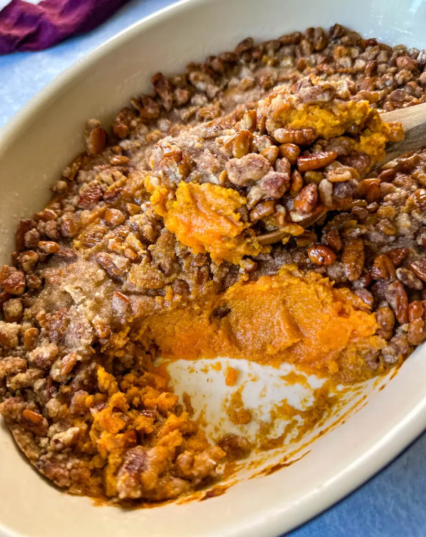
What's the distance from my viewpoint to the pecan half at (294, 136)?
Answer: ~31.2 centimetres
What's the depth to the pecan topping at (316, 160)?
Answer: ~31.1 centimetres
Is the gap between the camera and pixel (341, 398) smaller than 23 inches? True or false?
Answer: True
